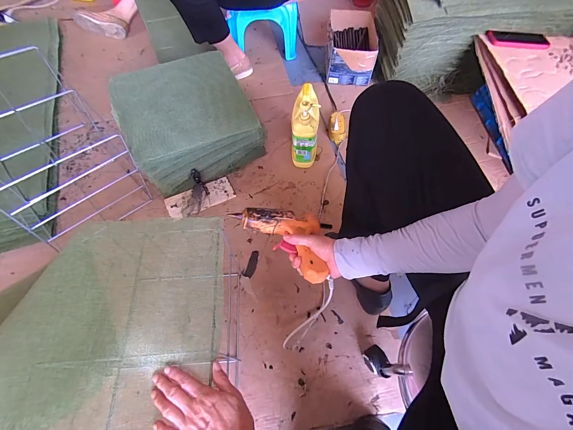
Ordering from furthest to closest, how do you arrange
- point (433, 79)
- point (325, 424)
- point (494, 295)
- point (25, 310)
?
point (433, 79)
point (325, 424)
point (25, 310)
point (494, 295)

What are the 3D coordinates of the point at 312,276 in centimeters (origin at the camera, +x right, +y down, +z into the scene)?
(4.5, 10.6, 49.5)

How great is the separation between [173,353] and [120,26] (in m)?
1.43

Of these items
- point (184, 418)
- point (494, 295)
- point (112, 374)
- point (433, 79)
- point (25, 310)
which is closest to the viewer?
point (494, 295)

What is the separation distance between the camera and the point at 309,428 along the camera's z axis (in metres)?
0.60

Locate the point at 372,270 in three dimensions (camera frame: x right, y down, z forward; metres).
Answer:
(0.138, 0.090, 0.462)

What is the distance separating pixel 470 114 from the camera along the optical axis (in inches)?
41.39

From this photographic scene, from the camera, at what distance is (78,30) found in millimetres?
1310

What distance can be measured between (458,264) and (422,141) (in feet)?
0.62

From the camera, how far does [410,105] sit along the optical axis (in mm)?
438

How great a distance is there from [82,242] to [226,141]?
0.44 m

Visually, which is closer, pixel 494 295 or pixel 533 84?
pixel 494 295

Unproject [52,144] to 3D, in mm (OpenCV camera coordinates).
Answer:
(-767, -229, 939)

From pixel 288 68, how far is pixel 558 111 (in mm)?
1111

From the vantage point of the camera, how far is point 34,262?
77.4 cm

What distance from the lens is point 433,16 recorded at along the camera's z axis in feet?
2.81

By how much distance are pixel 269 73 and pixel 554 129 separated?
1097mm

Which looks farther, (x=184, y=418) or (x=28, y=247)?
(x=28, y=247)

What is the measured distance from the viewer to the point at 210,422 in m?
0.37

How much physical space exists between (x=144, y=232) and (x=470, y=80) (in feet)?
3.84

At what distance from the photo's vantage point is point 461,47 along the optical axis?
3.077ft

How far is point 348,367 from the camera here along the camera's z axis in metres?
0.65

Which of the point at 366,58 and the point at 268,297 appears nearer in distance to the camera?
the point at 268,297
